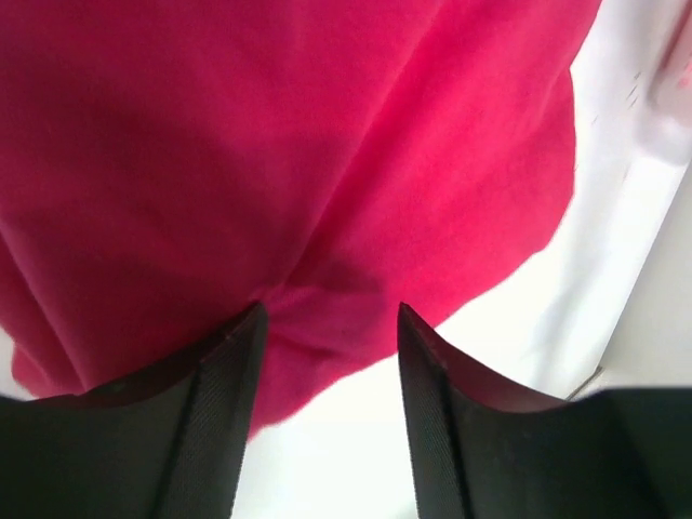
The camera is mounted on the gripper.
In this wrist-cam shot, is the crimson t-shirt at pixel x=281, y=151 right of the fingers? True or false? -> False
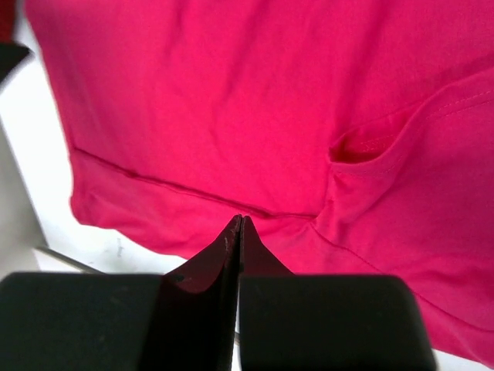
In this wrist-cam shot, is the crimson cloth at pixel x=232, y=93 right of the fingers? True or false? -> False
